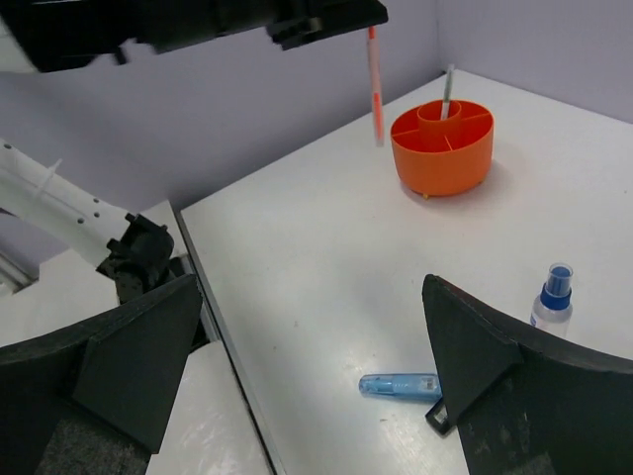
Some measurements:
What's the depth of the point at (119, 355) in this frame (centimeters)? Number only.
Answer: 9.3
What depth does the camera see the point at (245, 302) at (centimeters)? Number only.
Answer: 55.4
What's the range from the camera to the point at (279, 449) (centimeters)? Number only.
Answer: 39.8
